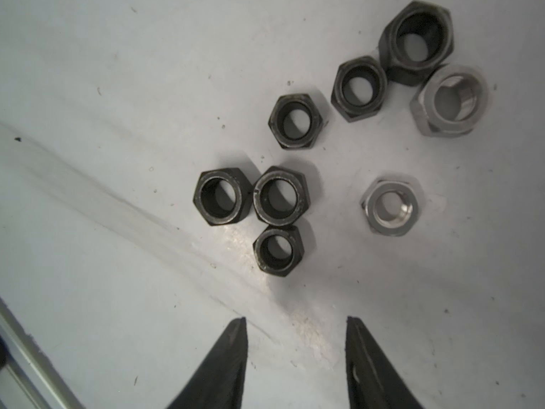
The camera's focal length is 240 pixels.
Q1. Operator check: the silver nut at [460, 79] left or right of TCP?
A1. right

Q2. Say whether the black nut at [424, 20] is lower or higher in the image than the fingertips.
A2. higher

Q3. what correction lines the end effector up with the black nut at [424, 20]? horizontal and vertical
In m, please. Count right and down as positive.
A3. 0.047, -0.102

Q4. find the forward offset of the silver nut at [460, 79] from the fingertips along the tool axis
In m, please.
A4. 0.037

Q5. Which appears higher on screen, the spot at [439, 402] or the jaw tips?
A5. the jaw tips

